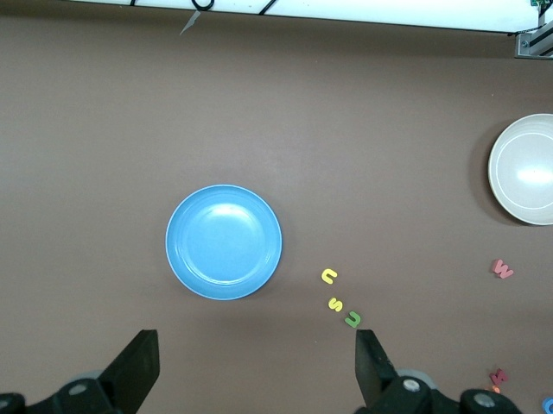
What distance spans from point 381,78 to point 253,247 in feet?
1.253

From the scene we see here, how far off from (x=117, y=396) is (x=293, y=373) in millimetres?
542

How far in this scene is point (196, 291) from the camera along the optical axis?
1.881 ft

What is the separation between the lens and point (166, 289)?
1.948ft

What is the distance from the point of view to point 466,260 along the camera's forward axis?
1.985ft

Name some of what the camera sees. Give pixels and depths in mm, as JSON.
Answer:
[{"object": "blue plate", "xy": [223, 241], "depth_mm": 591}]

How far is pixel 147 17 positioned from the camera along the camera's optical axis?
59.4cm

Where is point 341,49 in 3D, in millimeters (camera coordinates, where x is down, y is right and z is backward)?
(-292, 113, -602)

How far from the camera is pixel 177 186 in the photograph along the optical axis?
0.595 metres

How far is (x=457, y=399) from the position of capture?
584mm

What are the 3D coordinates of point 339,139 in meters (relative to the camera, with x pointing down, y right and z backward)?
(-0.129, 0.108, -0.601)

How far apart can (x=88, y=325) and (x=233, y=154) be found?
399 mm

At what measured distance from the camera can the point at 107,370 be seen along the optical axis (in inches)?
4.57

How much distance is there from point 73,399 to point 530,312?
0.739 meters

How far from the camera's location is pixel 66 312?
0.590m
